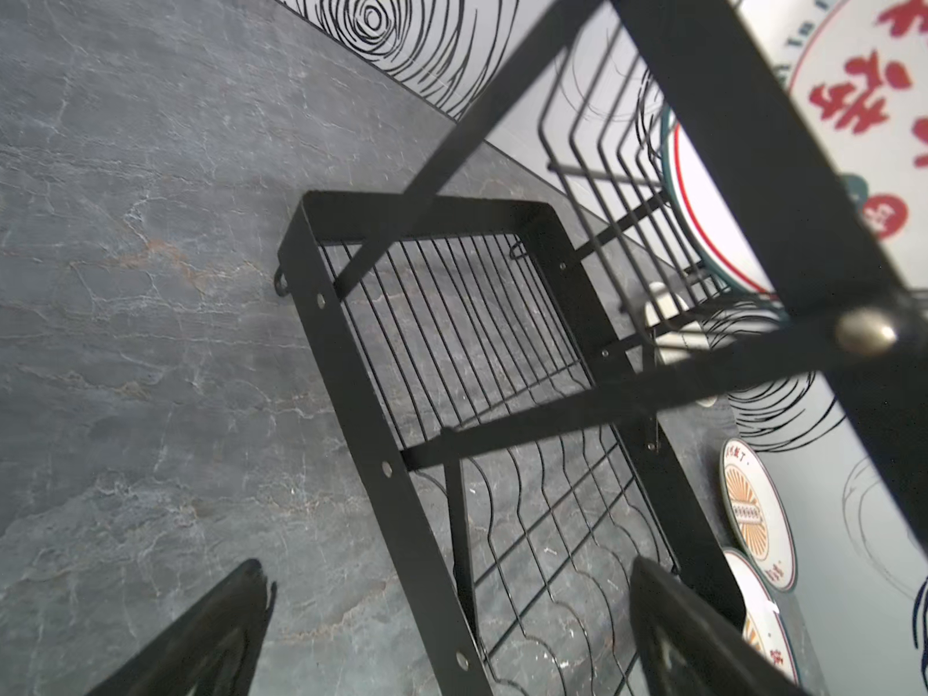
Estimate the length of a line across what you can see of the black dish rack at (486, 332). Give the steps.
Real size: about 22.5 cm
Opposite edges: (353, 458), (876, 243)
Size in the image = sqrt((876 - 353)^2 + (458 - 243)^2) = 565 px
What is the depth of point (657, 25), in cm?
9.0
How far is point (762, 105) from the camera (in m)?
0.081
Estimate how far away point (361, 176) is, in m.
0.353
